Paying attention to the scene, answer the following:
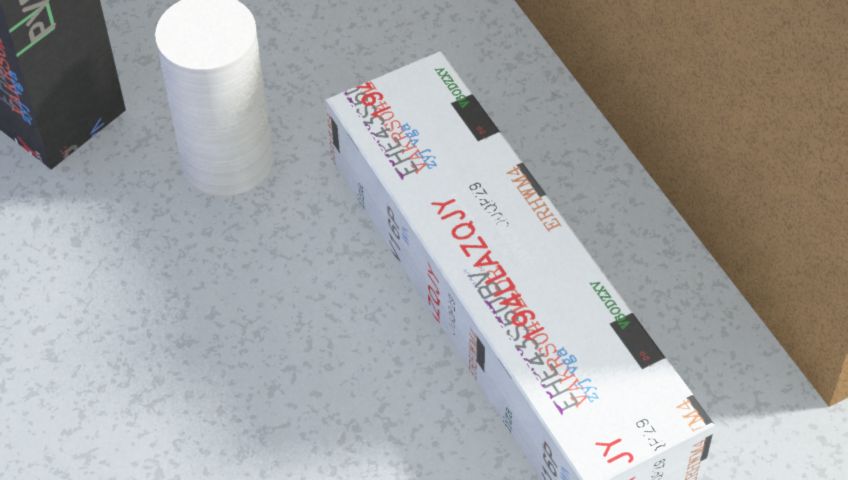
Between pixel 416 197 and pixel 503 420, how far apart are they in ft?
0.267

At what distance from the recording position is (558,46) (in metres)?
0.695

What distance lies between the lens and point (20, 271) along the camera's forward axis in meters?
0.645

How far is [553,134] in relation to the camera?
67.7cm

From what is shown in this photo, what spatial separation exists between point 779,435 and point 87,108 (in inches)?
10.86

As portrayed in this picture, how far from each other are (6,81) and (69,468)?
142 mm

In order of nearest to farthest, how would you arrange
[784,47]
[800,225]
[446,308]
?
[784,47] → [800,225] → [446,308]

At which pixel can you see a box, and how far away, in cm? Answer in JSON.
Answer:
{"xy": [513, 283], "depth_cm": 59.5}

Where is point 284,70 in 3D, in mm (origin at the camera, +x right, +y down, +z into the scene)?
(-54, -66, 697)

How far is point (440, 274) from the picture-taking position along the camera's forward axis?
60.1cm

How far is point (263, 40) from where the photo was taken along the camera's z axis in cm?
70.7

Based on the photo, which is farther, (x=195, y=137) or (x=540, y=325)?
(x=195, y=137)

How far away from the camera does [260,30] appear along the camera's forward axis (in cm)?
71.0

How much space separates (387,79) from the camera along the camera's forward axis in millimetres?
647

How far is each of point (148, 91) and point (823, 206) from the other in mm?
271

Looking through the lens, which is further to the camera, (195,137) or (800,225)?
(195,137)

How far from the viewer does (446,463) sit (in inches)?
23.52

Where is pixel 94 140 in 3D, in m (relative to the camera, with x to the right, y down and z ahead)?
(-0.124, -0.037, 0.679)
